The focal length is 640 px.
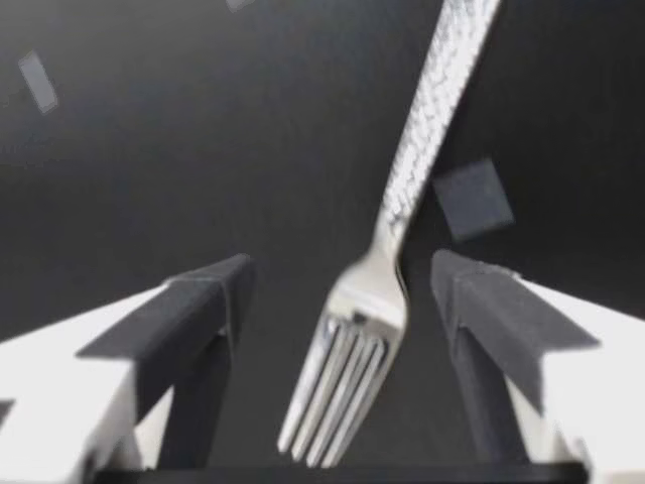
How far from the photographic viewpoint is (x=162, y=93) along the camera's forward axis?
21.5 centimetres

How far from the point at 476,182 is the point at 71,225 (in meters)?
0.155

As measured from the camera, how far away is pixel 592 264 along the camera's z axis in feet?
0.602

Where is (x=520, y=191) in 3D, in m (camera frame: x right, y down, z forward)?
(0.051, -0.014, 0.185)

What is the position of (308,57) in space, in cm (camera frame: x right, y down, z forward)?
(-1.0, -5.5, 19.4)

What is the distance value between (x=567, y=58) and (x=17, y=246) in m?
0.216

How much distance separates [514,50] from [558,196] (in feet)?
0.139

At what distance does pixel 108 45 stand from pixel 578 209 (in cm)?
16.0

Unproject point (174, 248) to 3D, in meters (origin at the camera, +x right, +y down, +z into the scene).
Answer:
(-0.060, 0.004, 0.231)

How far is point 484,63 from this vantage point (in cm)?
17.8

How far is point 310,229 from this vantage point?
0.210 metres

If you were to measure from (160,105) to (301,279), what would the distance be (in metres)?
0.076

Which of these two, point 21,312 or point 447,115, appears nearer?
point 447,115

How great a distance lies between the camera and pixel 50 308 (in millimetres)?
261

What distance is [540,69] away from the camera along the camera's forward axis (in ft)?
0.570

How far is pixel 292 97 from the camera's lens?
200 mm

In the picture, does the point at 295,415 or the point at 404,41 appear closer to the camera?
the point at 404,41

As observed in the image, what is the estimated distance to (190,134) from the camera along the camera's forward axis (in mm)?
216

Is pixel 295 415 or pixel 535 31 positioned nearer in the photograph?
pixel 535 31

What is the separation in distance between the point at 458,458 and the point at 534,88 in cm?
12.2

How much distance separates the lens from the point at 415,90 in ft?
0.611
